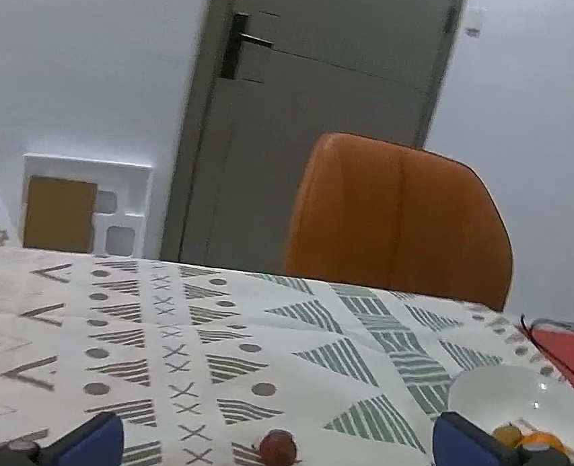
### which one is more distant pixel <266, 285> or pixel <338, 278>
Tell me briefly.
Pixel <338, 278> is deeper.

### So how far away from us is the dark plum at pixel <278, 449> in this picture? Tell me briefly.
It's 11.5 in away.

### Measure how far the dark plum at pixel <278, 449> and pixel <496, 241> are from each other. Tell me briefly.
That's roughly 29.2 in.

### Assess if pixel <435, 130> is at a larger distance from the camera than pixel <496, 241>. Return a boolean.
true

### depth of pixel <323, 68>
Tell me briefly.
It's 66.7 in away.

